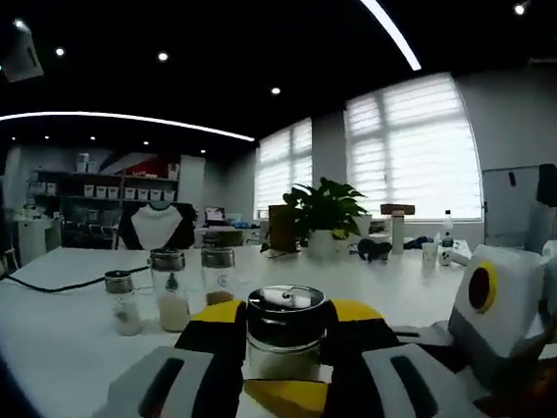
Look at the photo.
- Point to a shiny metal lid, then give the depth in cm. Answer "absent" if you can't see it.
= (287, 303), 10 cm
- Depth to pixel (149, 286), please. Use cm. A rough figure will do.
= 41
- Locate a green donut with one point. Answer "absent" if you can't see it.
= absent
- From this vantage point, how far off is pixel (332, 115) in cm? A rough figure will do.
= 283
